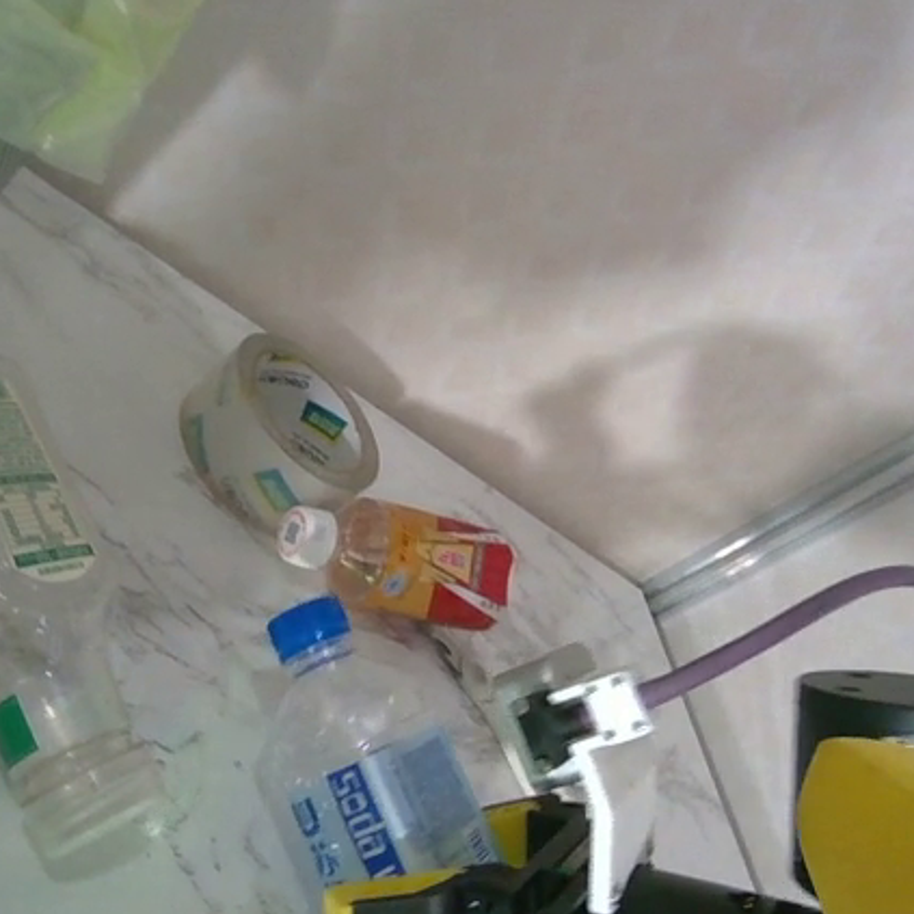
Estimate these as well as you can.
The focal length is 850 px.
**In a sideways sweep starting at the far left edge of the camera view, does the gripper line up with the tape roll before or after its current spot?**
before

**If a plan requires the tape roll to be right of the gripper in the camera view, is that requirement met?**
no

